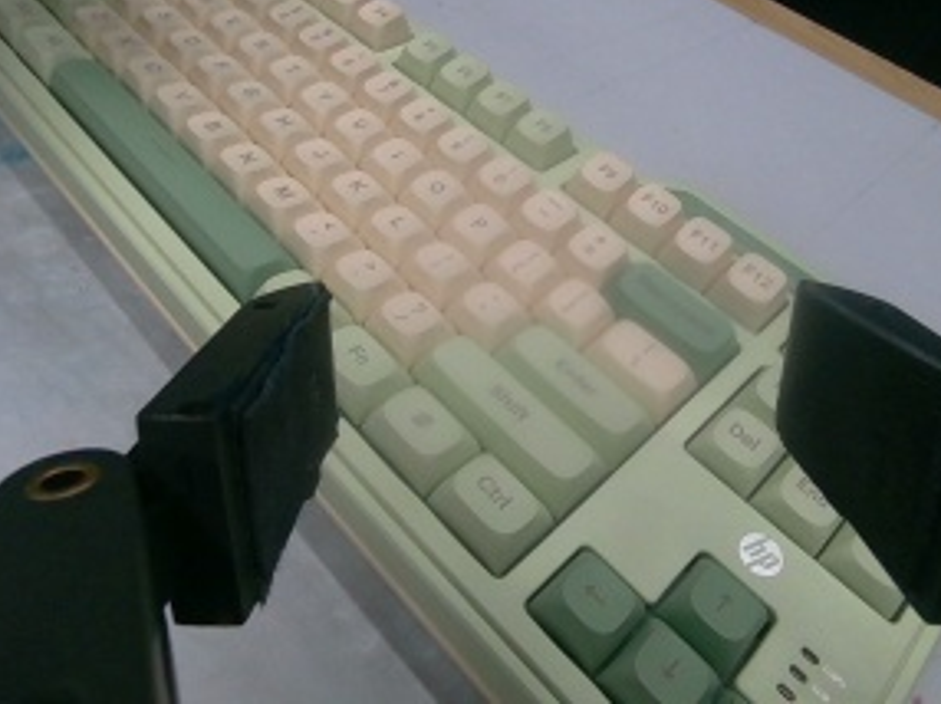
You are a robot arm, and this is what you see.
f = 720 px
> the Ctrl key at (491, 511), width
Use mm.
The Ctrl key at (491, 511) is roughly 21 mm across.
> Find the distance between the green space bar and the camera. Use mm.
The distance between the lens and the green space bar is 191 mm.
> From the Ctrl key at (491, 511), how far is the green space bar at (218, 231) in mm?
The real-world distance between the Ctrl key at (491, 511) and the green space bar at (218, 231) is approximately 105 mm.
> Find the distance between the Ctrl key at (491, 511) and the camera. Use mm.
The z-distance from the camera to the Ctrl key at (491, 511) is 151 mm.
